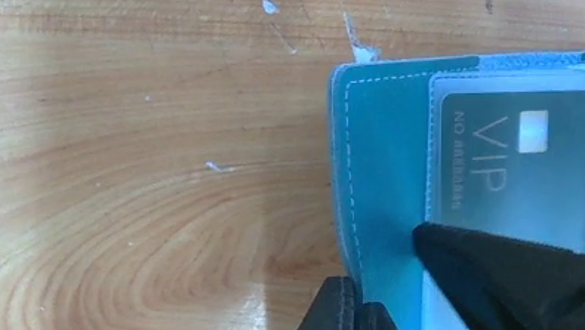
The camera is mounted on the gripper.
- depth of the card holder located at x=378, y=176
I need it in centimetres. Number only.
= 14.1
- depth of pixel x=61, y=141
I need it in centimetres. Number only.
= 14.6
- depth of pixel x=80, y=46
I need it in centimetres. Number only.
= 14.5
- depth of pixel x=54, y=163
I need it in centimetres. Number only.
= 14.6
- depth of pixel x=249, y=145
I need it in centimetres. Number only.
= 16.1
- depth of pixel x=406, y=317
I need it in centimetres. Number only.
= 14.7
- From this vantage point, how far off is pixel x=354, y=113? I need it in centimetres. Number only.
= 13.7
